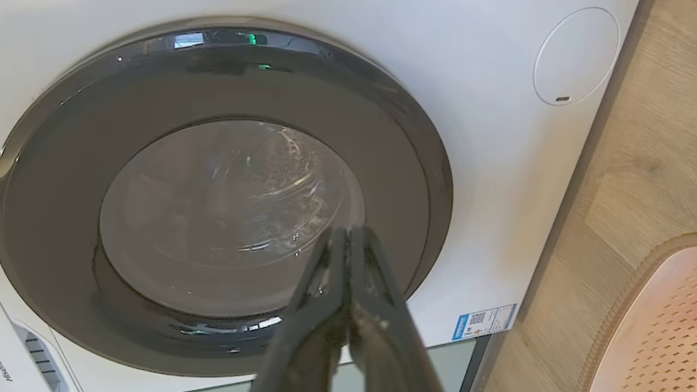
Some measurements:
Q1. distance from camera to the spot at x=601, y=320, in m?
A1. 0.646 m.

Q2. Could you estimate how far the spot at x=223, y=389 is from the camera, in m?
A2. 0.726 m.

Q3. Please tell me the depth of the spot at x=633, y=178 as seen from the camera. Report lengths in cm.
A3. 56.6 cm.

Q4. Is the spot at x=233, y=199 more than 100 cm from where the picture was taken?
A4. No.

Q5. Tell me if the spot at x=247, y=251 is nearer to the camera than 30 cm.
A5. No.

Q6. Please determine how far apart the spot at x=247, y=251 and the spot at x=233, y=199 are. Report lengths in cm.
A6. 8.7 cm.

